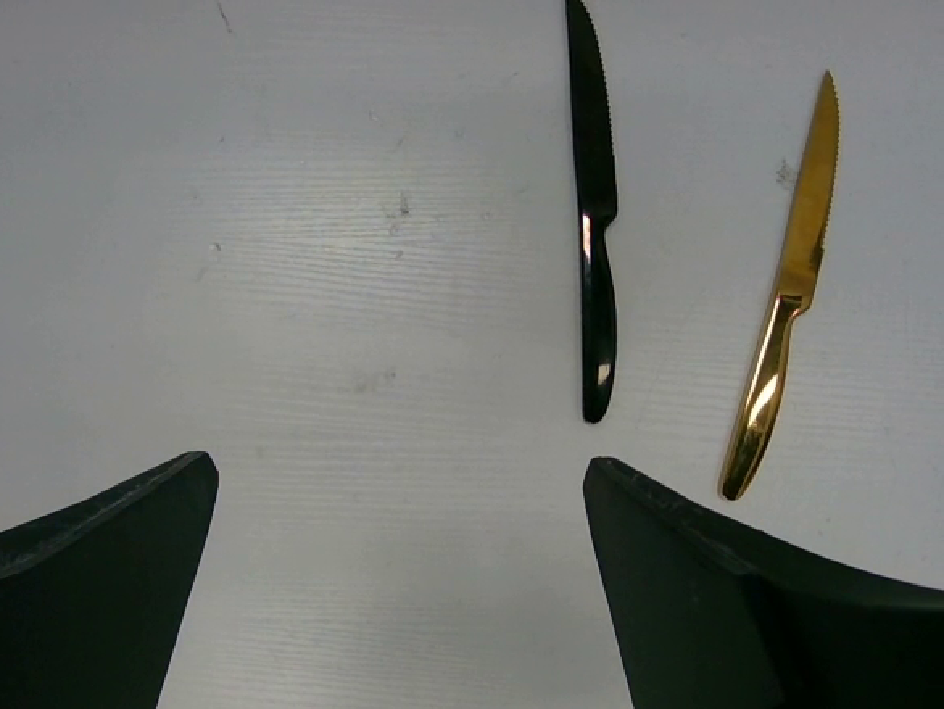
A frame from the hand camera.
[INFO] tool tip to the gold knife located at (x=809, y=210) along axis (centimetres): 18.7
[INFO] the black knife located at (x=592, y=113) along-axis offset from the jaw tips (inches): 8.7
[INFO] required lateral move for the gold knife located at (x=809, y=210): right
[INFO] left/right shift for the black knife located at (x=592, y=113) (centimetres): right: 8.8
